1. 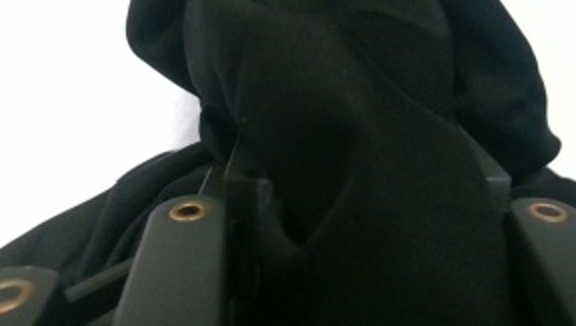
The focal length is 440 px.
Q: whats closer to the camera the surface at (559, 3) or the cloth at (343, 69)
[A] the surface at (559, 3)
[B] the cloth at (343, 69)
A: B
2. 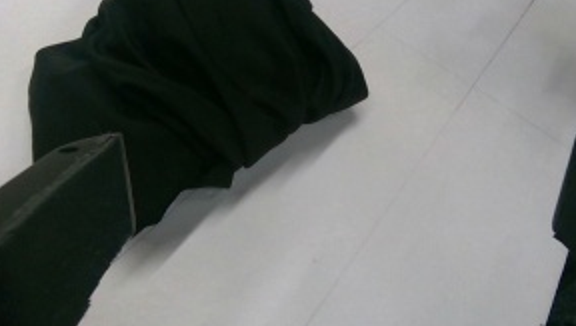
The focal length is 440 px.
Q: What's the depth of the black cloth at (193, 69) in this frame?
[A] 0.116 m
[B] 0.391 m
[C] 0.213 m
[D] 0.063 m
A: C
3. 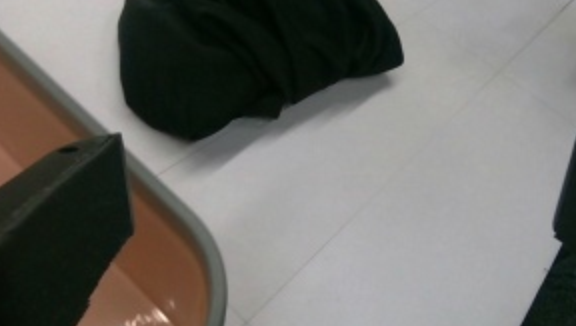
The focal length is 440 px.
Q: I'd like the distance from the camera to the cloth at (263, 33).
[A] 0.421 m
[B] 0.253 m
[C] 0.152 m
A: B
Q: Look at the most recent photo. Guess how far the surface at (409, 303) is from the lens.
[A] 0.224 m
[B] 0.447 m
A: A
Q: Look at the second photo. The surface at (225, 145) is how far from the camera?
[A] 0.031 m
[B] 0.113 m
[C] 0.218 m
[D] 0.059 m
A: C
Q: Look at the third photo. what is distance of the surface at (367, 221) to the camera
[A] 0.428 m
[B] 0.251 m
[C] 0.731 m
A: B
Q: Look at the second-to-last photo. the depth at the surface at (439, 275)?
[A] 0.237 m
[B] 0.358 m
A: A
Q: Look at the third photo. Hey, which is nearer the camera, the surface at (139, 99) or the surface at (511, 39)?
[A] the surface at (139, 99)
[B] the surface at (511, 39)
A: A
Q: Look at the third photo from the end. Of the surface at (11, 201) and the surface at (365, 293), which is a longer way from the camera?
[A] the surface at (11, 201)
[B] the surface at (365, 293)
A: A
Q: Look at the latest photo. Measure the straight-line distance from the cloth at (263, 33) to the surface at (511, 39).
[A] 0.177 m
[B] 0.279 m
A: B
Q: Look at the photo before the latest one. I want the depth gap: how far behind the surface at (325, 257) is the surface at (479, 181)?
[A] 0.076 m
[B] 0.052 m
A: B
